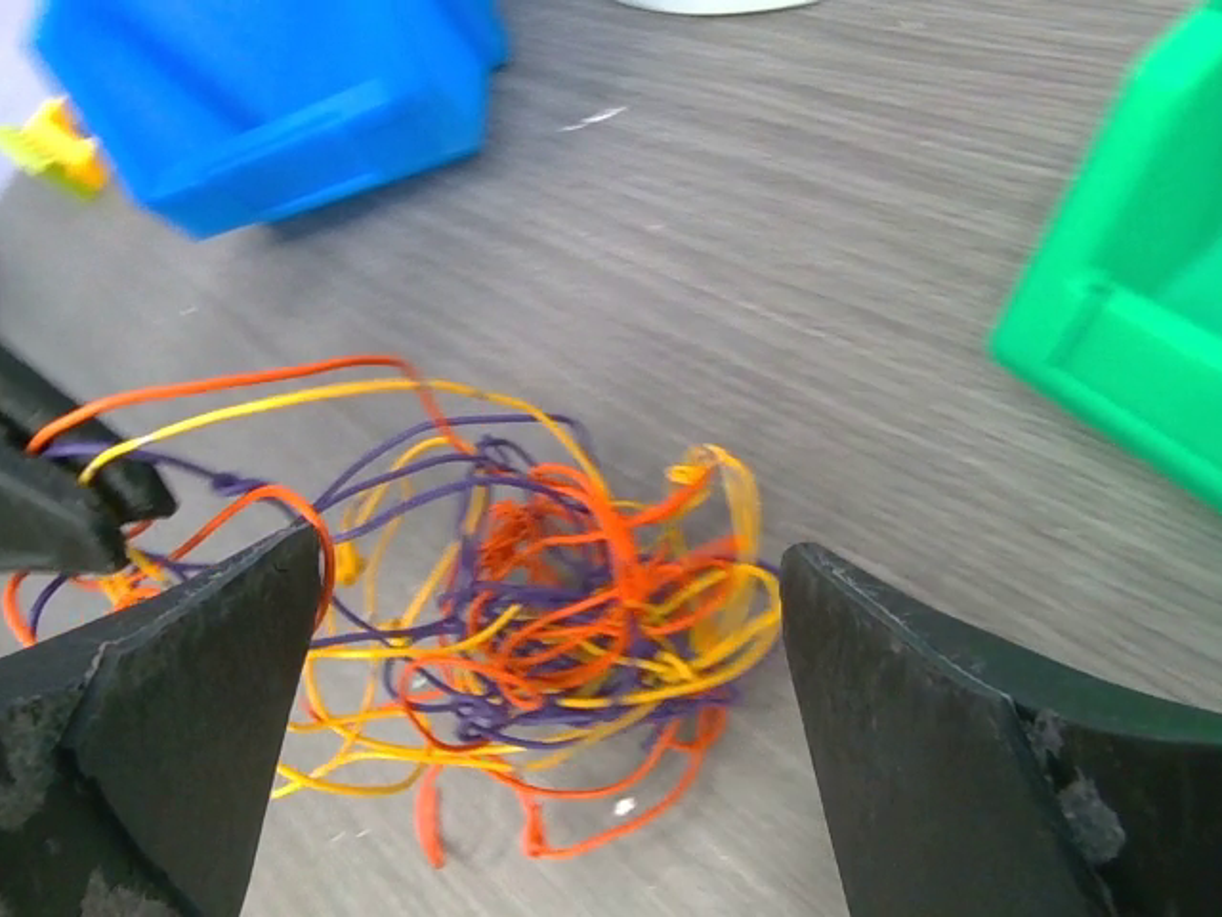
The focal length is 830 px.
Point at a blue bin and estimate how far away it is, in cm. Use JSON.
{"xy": [340, 100], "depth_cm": 29.9}
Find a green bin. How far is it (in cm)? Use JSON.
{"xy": [1184, 323], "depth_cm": 15.9}
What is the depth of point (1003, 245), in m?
0.23
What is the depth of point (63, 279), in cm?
47.6
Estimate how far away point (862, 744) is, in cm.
11.0
